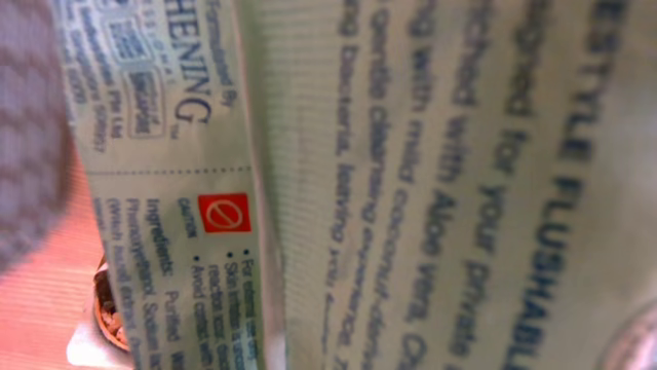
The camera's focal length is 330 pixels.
**Question:** Of the point at (29,268) and the point at (38,193), which is a longer way from the camera?
**Answer:** The point at (29,268) lies farther out.

**Question:** In the actual world, the point at (70,255) is how far from the point at (28,206)?
**Answer:** That's roughly 102mm.

**Question:** So which is further, the point at (59,172) or the point at (37,115)?
**Answer:** I'd go with the point at (59,172).

